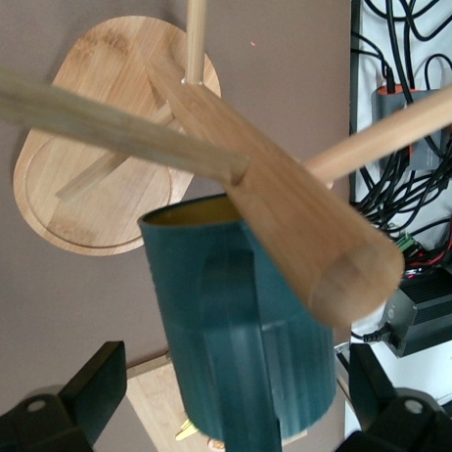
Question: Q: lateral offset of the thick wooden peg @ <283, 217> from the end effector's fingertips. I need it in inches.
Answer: 0.6 inches right

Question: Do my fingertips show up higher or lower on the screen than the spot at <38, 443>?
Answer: higher

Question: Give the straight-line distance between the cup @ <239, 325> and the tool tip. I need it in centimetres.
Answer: 6.0 centimetres

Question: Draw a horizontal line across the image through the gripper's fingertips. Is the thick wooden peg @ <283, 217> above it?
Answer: yes

